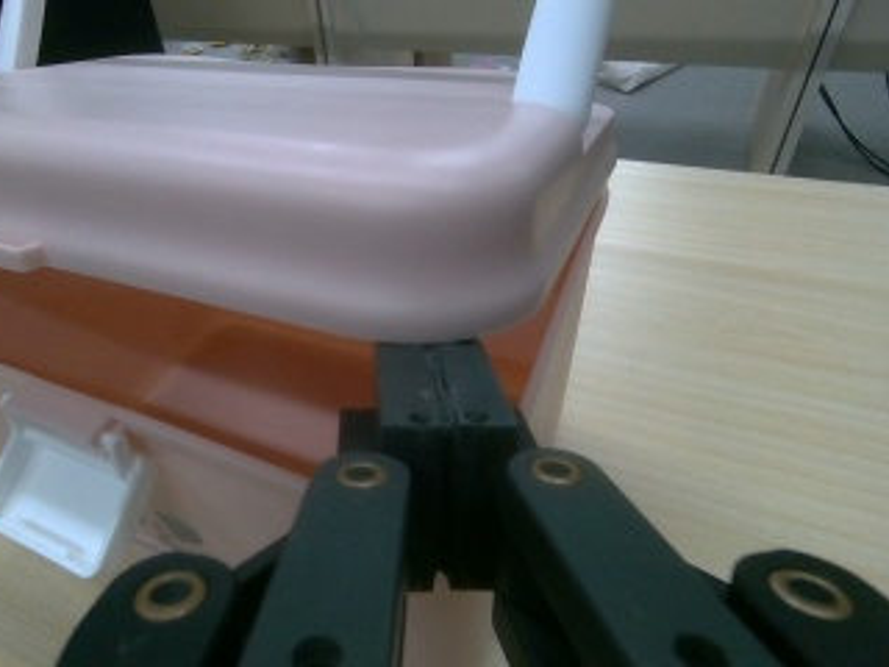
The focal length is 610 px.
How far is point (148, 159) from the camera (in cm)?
10.0
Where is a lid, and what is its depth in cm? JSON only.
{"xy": [354, 201], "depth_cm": 8.7}
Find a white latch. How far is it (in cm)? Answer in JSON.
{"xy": [65, 496], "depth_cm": 15.7}
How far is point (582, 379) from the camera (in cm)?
30.6
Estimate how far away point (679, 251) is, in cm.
37.3
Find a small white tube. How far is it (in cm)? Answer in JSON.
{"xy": [568, 68], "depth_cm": 11.6}
